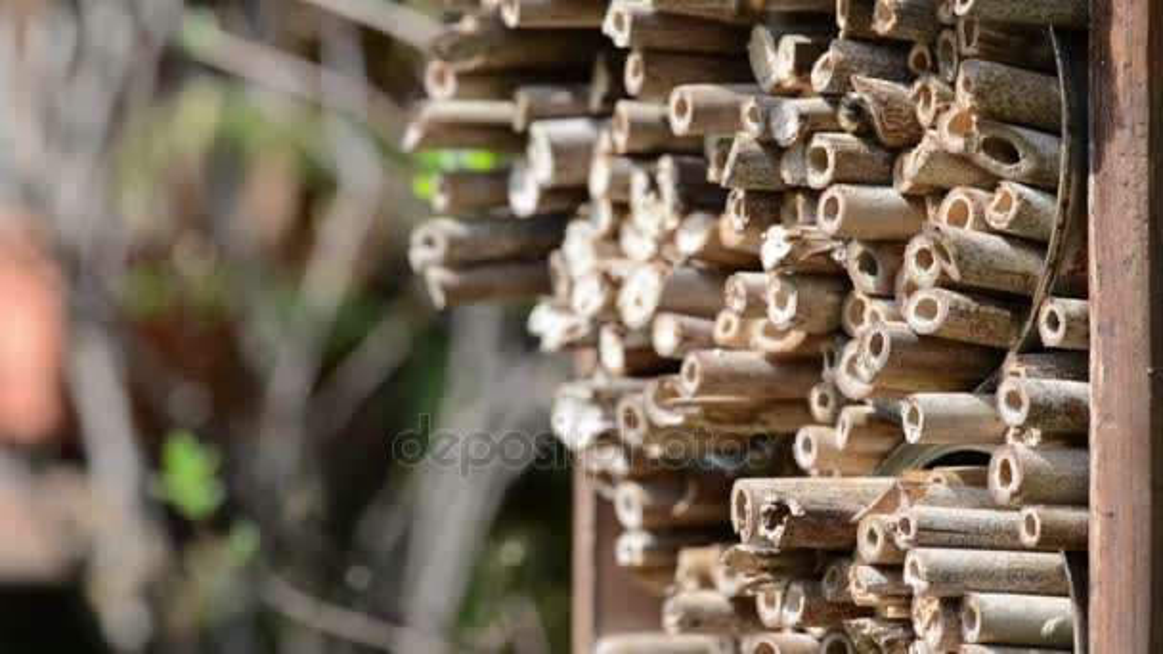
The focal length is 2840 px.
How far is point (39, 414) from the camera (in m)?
1.41
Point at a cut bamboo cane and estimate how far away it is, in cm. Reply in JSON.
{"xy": [984, 572], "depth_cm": 67.8}
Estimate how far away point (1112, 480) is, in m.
0.65
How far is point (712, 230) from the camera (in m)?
0.76
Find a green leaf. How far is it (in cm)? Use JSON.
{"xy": [190, 475], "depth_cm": 117.9}
